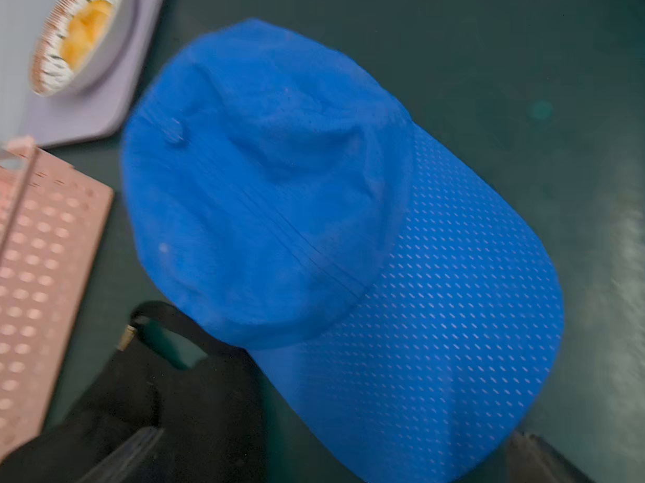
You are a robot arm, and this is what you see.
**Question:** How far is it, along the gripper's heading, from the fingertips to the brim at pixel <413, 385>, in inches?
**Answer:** Around 2.5 inches to go.

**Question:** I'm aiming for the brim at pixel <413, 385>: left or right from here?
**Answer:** right

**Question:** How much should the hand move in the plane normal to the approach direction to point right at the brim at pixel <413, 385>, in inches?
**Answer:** Shift 1.5 inches to the right and 1.7 inches down.

